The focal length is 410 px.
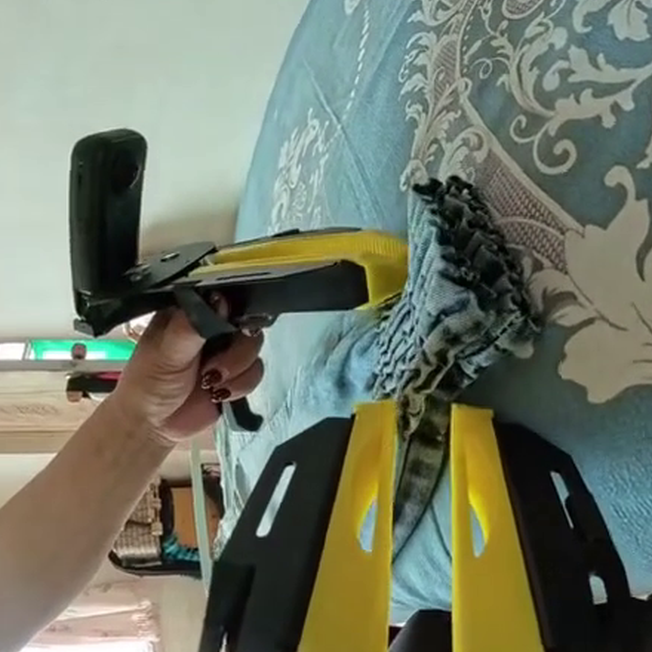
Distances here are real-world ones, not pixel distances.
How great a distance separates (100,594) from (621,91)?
4.16 meters

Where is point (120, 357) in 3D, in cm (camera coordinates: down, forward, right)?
(10.5, 181.3, -93.6)

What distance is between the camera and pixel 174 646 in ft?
9.36

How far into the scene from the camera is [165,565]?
2.74 meters

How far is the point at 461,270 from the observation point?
183 mm

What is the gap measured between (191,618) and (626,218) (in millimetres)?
4106

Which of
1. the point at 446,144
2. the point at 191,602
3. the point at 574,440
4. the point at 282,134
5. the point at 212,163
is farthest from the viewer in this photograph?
the point at 191,602

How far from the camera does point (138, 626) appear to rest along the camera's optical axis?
282.9cm

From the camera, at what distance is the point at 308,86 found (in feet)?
2.38

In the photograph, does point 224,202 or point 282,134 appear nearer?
point 282,134

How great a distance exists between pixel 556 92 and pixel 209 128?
1143mm

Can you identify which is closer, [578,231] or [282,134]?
[578,231]

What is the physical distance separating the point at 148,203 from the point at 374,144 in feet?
3.65

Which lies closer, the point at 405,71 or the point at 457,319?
the point at 457,319

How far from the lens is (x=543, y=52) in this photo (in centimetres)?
18.8

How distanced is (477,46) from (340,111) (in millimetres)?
307

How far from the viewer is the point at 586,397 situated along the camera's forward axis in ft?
0.45

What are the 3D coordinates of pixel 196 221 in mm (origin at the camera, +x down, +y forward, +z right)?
(-359, 1405, -444)

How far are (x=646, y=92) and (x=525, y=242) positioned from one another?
0.09 m

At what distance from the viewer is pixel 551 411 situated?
0.497ft

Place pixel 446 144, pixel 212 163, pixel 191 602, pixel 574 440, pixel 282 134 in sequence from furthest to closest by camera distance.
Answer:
pixel 191 602 > pixel 212 163 > pixel 282 134 > pixel 446 144 > pixel 574 440

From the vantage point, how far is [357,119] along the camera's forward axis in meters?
0.46

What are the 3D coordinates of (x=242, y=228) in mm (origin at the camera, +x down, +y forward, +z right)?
(-291, 1252, -254)
